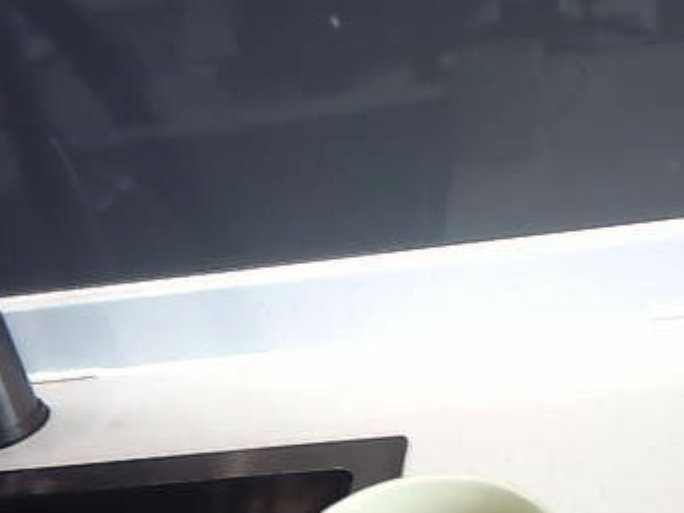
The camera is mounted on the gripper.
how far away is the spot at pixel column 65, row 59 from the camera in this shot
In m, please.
0.55

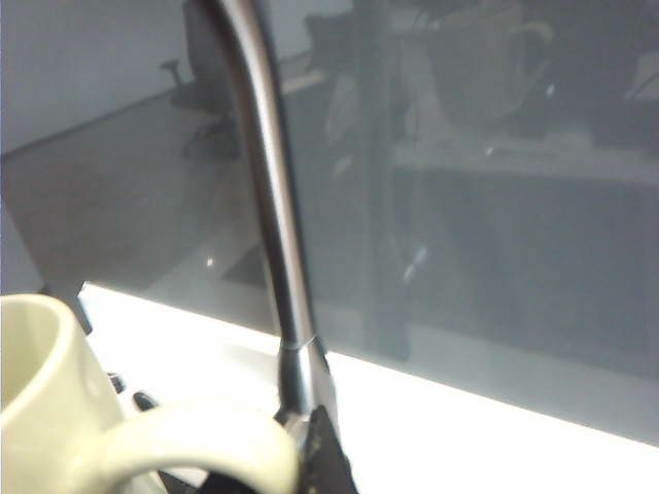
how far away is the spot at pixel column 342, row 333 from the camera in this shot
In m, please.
0.39

